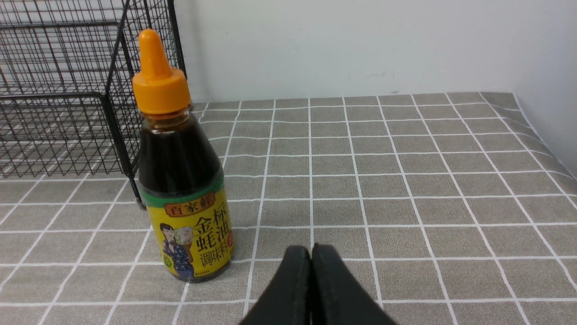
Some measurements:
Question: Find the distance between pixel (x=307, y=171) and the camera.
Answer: Around 445 mm.

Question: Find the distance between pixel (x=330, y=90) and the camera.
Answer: Around 596 mm.

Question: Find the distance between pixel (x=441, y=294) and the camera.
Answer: Around 304 mm.

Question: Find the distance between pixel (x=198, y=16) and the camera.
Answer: Around 535 mm.

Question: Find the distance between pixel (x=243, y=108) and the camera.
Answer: Around 582 mm.

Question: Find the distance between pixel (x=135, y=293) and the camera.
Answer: Around 315 mm.

